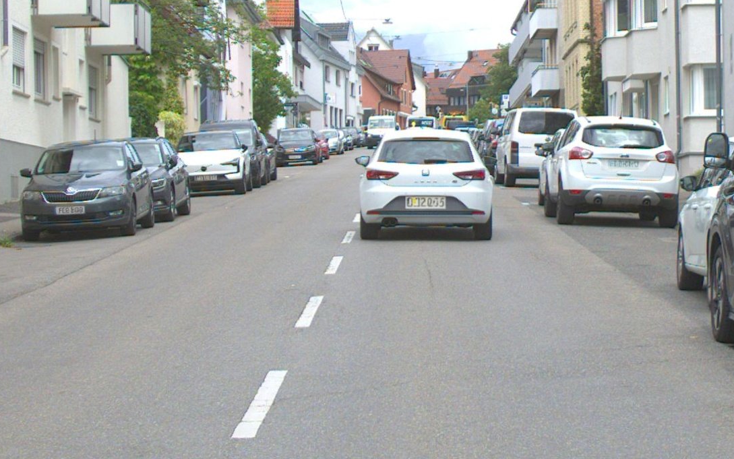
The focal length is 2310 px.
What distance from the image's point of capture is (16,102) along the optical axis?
4717 centimetres

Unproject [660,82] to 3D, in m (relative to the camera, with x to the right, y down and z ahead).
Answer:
(8.50, -4.21, 66.62)

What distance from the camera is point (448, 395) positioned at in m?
13.2

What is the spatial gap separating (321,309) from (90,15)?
33.9 meters

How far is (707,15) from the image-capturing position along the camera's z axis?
2235 inches

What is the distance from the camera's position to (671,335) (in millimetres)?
16908

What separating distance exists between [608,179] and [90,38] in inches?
1023

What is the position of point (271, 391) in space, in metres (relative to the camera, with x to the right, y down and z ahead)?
(-0.55, 0.93, 13.37)

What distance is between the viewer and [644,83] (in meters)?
74.7

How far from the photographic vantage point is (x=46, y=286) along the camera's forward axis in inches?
940

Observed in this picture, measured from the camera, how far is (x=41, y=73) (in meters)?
50.7

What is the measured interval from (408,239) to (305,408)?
1720 cm

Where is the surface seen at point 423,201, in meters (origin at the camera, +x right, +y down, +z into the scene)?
(0.70, -0.35, 28.78)

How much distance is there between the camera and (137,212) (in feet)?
112

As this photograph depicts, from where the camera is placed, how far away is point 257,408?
12.6 m
